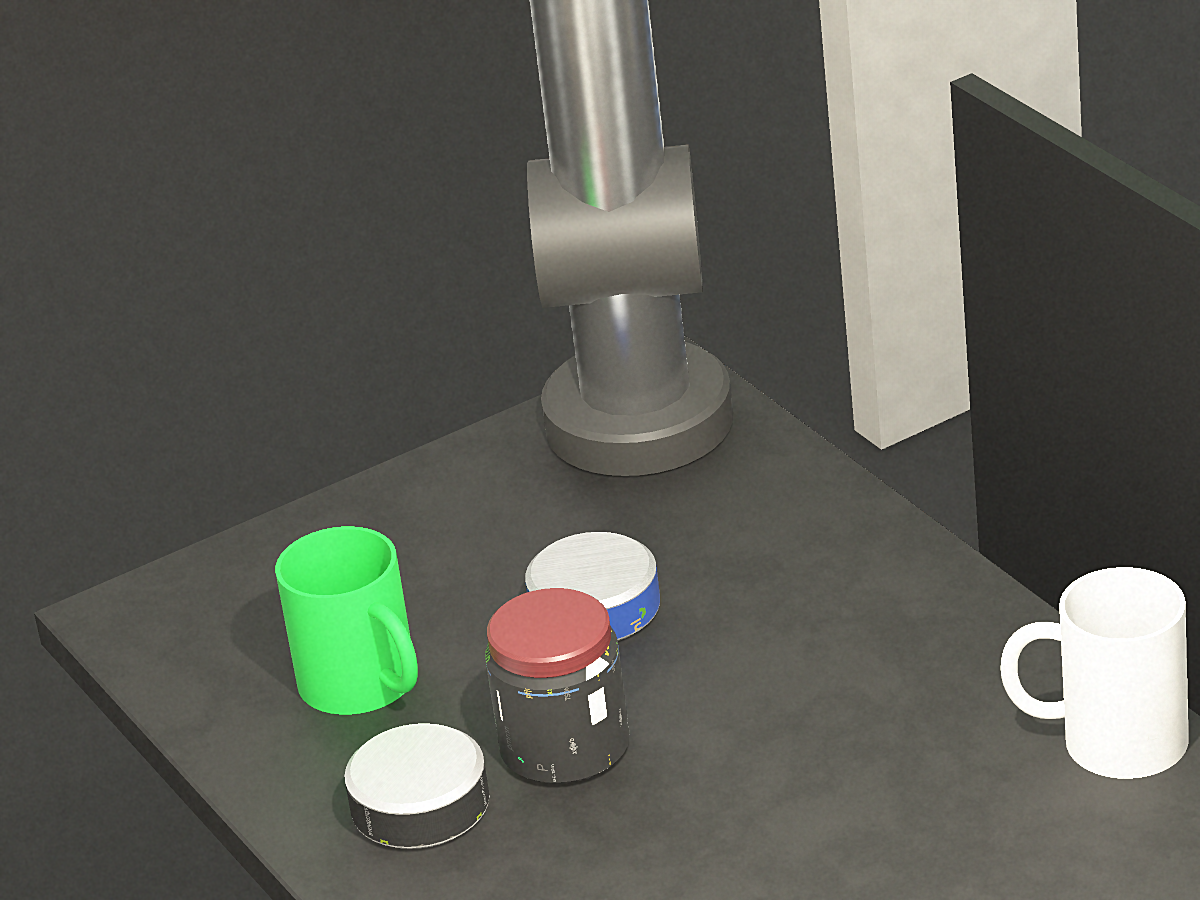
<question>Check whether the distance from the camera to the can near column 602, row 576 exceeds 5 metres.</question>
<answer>no</answer>
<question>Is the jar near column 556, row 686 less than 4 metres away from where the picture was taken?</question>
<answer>yes</answer>
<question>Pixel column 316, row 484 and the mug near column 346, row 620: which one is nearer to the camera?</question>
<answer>Pretty sure it's the mug near column 346, row 620.</answer>
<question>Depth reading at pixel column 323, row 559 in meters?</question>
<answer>I'd estimate 2.40 metres.</answer>
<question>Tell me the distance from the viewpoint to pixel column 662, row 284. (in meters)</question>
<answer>2.50 metres.</answer>
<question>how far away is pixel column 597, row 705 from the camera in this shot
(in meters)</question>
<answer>Pixel column 597, row 705 sits about 2.27 metres away.</answer>
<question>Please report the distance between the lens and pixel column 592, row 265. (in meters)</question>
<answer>I'd estimate 2.49 metres.</answer>
